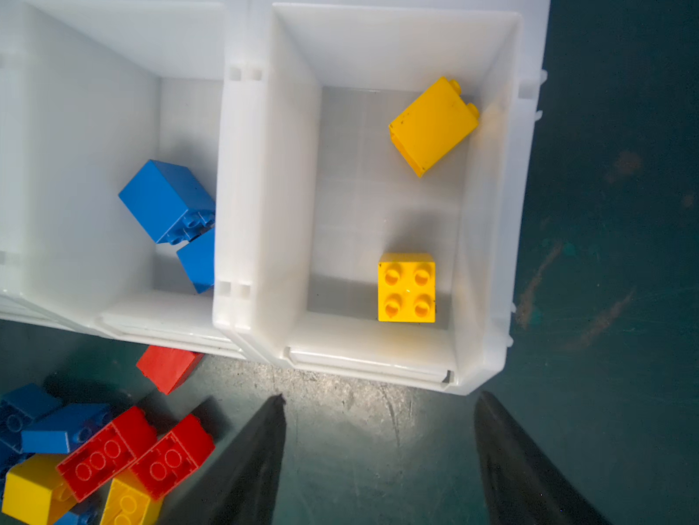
**Question:** I need the actual distance from the red lego at [122, 442] to the yellow brick at [37, 502], not the on-screen one.
a. 6.0 in
b. 1.3 in
c. 2.7 in
**Answer:** c. 2.7 in

**Question:** distance from the blue lego at [165, 197] to the yellow lego at [434, 124]?
a. 2.4 in
b. 6.6 in
c. 4.0 in
d. 10.8 in
**Answer:** b. 6.6 in

**Question:** What depth would a depth sensor at the camera report for the red lego at [122, 442]?
a. 16.4 in
b. 8.7 in
c. 4.6 in
**Answer:** b. 8.7 in

**Question:** Find the true width of the red lego at [122, 442].
a. 1.9 in
b. 1.3 in
**Answer:** b. 1.3 in

**Question:** I'm trying to figure out if the yellow brick at [37, 502] or the yellow lego at [434, 124] is closer to the camera. Which?
a. the yellow lego
b. the yellow brick
**Answer:** a. the yellow lego

**Question:** Looking at this photo, what's the depth of the blue lego at [165, 197]?
a. 15.6 in
b. 7.2 in
c. 3.3 in
**Answer:** b. 7.2 in

